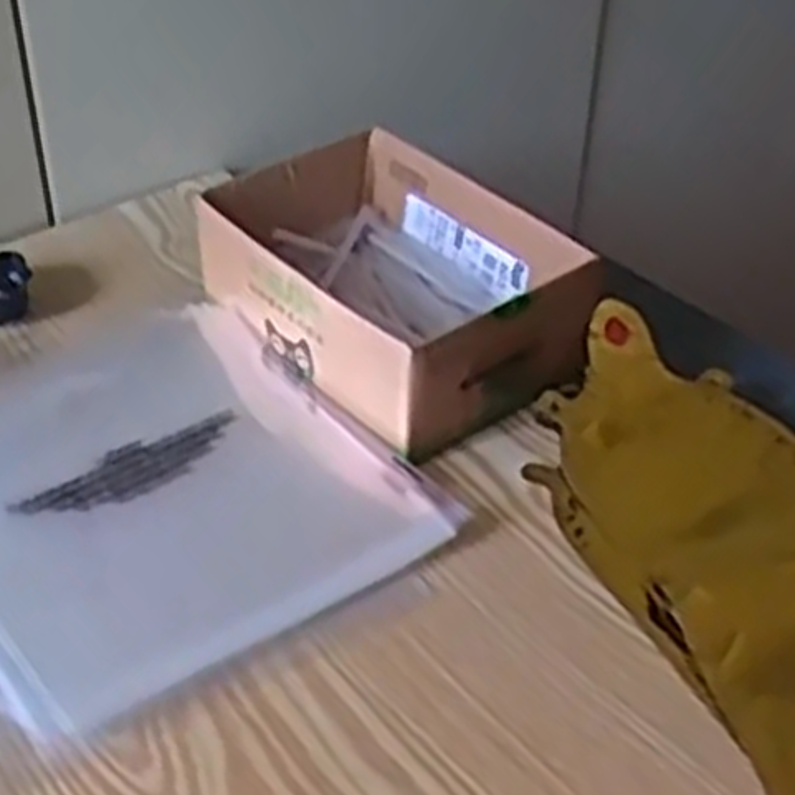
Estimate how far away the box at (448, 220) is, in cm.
67.0
